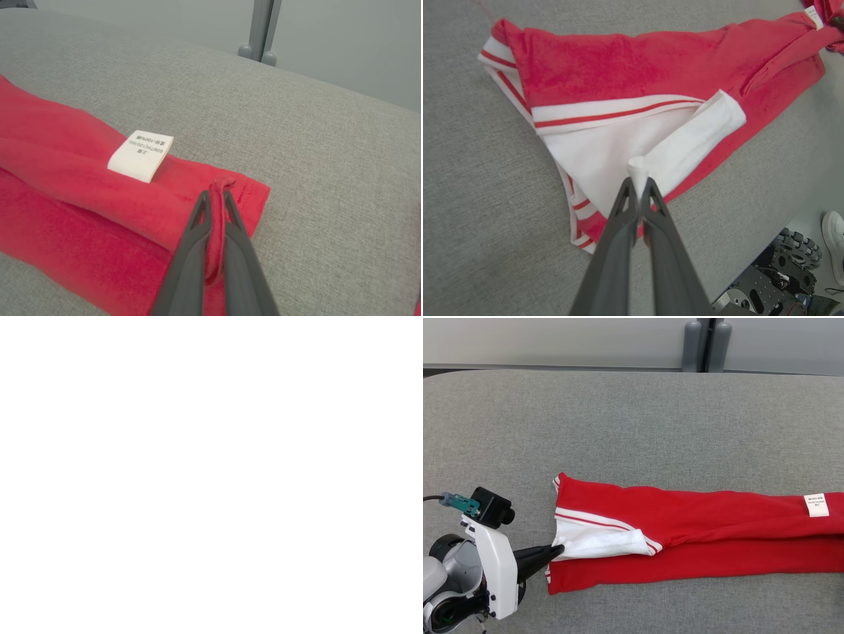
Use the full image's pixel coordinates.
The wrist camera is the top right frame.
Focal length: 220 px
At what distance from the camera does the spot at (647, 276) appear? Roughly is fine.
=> 18cm
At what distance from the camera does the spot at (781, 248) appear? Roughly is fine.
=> 49cm
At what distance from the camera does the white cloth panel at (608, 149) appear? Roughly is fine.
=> 17cm
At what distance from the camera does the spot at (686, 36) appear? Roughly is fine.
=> 22cm
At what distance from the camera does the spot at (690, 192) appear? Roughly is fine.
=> 21cm
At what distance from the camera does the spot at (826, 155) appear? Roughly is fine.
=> 33cm
